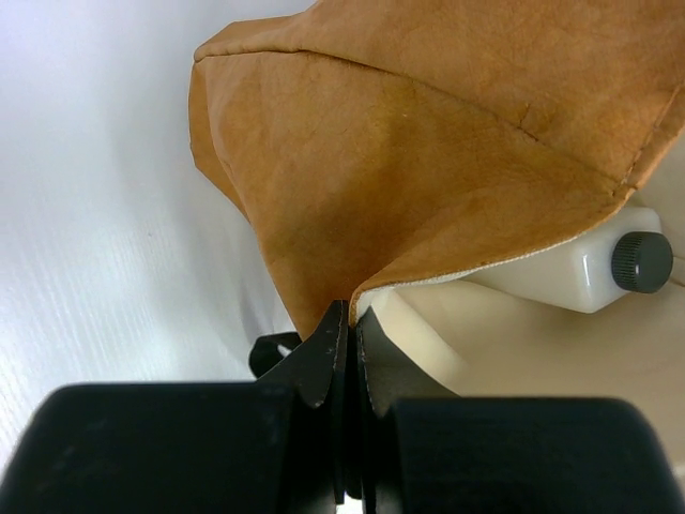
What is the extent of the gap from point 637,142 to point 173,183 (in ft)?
0.922

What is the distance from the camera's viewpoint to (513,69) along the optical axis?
11.1 cm

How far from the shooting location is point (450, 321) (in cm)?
31.1

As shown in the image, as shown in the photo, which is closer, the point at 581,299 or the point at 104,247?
the point at 581,299

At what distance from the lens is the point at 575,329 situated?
27.9 cm

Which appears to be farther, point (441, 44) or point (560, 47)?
point (441, 44)

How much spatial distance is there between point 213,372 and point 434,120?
268 mm

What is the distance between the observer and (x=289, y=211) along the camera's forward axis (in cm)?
16.7

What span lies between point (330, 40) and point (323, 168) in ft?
0.165

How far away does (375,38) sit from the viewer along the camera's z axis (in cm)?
14.5

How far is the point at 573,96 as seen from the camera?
0.332 feet

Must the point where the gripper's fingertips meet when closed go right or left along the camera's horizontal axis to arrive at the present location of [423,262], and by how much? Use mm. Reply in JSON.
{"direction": "right", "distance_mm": 20}

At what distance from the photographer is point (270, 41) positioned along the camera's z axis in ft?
0.625

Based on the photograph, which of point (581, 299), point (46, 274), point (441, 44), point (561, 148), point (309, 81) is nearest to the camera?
point (561, 148)

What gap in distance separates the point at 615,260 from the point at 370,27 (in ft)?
0.638

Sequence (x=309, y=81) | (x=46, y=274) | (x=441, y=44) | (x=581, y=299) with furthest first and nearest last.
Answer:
(x=46, y=274)
(x=581, y=299)
(x=309, y=81)
(x=441, y=44)

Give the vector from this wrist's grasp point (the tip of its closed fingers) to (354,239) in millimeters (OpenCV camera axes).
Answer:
(1, -26, -1)

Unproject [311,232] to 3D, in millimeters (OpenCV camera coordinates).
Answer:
(-14, -9, 159)

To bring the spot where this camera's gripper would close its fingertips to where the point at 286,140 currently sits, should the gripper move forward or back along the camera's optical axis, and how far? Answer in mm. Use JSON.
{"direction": "forward", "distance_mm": 24}

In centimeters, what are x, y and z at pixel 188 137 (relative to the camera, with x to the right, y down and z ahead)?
(-11.4, -8.6, 29.8)

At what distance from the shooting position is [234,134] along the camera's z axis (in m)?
0.194

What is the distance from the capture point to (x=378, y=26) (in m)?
0.144

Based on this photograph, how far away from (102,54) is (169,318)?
0.607ft

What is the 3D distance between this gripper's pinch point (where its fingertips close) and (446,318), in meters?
0.180

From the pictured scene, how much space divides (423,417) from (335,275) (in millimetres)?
119

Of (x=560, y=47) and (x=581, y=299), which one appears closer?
(x=560, y=47)

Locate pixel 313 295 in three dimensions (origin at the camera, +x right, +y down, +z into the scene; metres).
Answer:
(-0.013, 0.014, 0.156)
